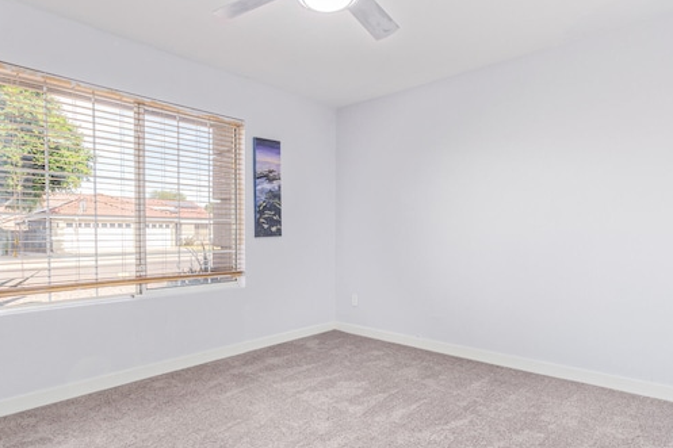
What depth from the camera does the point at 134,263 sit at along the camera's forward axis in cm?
320

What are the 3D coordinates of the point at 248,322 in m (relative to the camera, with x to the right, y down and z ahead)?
(-0.84, 0.94, 3.94)

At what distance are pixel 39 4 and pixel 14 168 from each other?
41.7 inches

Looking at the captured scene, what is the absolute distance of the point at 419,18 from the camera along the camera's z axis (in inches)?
115

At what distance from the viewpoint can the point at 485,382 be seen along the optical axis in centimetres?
325

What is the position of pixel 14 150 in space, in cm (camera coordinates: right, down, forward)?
(-206, -46, 257)

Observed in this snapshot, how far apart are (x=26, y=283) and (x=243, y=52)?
230cm

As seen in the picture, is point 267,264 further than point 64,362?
Yes

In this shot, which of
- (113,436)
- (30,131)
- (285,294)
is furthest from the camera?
(285,294)

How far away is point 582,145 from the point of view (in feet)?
10.9

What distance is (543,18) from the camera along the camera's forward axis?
117 inches

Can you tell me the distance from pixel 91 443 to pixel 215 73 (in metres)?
2.96

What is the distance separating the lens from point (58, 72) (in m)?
2.75

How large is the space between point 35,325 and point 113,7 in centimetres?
211

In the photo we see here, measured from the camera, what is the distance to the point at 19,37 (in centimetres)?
257

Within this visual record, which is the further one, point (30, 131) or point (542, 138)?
point (542, 138)

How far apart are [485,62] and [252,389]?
3.24 meters

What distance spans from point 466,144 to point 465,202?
526 mm

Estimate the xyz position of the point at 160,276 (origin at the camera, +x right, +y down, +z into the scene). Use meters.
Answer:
(-1.43, 0.43, 3.34)

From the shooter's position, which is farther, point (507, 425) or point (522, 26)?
point (522, 26)

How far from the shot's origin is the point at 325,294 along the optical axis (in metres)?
4.80

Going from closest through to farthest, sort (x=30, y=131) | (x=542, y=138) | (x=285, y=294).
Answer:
(x=30, y=131) < (x=542, y=138) < (x=285, y=294)

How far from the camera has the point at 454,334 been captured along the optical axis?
397 cm
